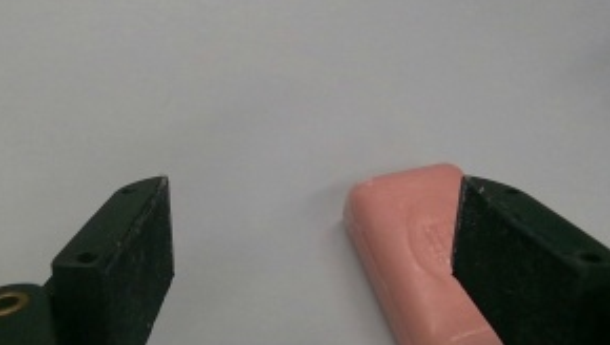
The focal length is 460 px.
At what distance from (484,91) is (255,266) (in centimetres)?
17.7

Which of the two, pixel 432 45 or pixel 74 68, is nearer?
pixel 74 68

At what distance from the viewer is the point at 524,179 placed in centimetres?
24.2

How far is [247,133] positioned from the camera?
0.24 m

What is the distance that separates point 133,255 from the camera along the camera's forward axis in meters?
0.08

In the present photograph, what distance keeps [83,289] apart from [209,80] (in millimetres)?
204

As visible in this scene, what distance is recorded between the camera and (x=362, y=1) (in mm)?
323

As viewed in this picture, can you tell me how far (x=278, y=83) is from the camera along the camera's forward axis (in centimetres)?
26.2

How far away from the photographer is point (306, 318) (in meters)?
0.18

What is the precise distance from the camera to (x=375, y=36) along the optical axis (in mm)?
299

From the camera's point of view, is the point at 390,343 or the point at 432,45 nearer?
the point at 390,343

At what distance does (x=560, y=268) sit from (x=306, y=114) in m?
0.19

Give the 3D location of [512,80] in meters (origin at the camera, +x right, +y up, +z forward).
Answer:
(0.125, 0.055, 0.289)

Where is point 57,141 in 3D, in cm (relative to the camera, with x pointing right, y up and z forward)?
(-12.3, 1.5, 21.6)

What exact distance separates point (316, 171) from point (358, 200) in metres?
0.04

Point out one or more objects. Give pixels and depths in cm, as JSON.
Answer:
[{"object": "pink soap", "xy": [419, 266], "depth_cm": 17.0}]

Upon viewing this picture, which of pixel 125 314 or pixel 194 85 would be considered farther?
pixel 194 85

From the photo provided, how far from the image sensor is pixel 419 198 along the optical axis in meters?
0.19
